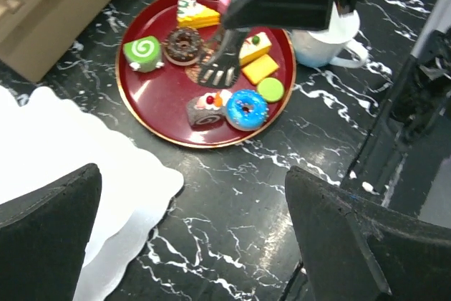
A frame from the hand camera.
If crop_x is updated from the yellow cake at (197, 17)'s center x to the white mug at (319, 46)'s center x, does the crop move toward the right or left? right
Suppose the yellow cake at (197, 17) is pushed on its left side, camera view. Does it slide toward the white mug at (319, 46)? yes
